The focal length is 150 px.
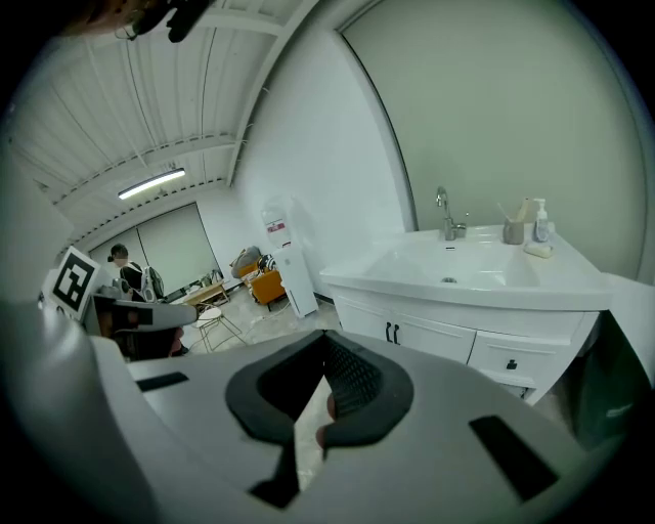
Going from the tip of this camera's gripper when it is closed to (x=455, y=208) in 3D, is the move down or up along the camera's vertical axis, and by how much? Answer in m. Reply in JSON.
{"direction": "up", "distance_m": 0.336}

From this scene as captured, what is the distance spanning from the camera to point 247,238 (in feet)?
12.194

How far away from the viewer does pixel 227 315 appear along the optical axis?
2336 mm

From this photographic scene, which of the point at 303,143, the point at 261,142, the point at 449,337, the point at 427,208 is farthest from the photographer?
the point at 261,142

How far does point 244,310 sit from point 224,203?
2.777 m

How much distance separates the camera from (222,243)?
11.331 feet

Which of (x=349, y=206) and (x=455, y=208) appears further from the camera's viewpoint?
(x=349, y=206)

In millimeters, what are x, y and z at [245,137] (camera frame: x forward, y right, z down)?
(1982, -1344, -1984)

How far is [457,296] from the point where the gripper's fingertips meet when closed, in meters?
0.407

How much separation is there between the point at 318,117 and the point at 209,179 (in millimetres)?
3613

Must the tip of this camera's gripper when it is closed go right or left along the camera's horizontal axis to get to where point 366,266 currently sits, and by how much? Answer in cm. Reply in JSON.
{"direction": "right", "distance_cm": 18.3}

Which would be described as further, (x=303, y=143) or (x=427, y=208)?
(x=303, y=143)

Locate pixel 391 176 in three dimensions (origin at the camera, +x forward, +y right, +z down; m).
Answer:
(0.785, 0.368, -0.466)

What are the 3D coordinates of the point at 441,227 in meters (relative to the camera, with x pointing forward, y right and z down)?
(0.804, 0.696, -0.185)

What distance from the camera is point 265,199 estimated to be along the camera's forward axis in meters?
2.146

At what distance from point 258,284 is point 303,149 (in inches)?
69.27

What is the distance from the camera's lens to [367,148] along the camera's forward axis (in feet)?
2.647

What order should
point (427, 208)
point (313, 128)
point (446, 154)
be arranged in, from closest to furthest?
point (446, 154)
point (427, 208)
point (313, 128)

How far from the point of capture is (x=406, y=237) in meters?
0.829

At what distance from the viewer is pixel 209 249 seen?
133.50 inches

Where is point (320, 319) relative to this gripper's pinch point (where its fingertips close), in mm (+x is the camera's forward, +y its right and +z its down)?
(1565, -62, 644)

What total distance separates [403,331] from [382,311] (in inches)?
4.49

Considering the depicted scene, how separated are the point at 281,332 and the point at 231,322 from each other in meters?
1.073

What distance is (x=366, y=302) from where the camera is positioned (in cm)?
62.5

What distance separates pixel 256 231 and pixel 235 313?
1.702 m

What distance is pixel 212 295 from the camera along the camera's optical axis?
9.468 ft

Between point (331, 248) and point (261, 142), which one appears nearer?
point (331, 248)
